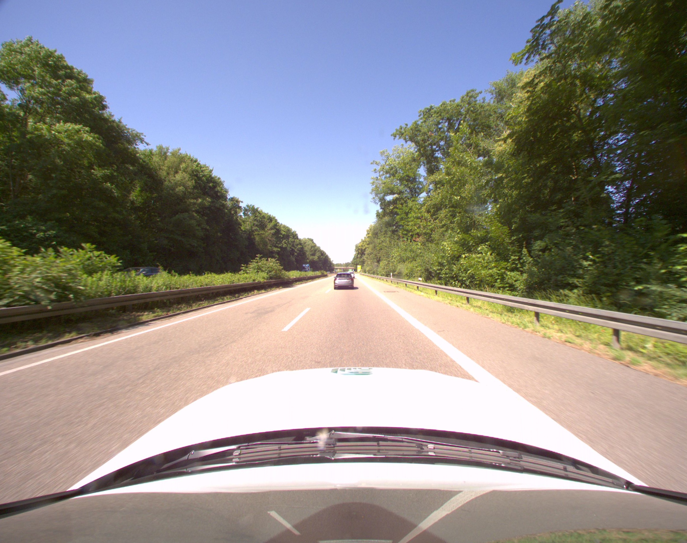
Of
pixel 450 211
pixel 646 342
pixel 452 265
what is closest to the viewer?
pixel 646 342

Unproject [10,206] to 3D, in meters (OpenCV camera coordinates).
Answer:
(-32.48, -5.99, 24.76)

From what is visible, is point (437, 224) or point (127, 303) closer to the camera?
point (127, 303)

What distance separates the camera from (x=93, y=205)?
73.4 ft

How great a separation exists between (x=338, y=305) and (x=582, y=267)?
889cm

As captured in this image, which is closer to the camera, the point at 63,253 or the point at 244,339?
the point at 244,339

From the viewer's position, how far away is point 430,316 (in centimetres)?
857

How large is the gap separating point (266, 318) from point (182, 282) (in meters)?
5.34

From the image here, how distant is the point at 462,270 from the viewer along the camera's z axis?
48.6ft

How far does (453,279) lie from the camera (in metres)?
16.1

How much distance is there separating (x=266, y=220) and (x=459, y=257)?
71636 mm

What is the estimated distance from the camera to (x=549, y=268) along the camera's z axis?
29.7 feet

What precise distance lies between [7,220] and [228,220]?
3268cm

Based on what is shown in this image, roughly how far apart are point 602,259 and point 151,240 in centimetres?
3890

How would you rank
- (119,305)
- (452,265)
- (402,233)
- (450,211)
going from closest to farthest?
1. (119,305)
2. (452,265)
3. (450,211)
4. (402,233)

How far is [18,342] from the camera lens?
17.0 ft

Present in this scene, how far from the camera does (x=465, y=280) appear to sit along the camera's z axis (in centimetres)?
1465

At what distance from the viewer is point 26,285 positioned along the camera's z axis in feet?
18.8

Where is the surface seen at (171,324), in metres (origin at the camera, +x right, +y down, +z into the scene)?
(-5.30, 1.61, 7.72)

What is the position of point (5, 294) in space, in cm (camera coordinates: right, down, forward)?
(-733, 51, 549)

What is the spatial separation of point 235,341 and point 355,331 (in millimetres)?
2787

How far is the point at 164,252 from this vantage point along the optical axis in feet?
109

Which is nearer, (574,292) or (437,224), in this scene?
(574,292)
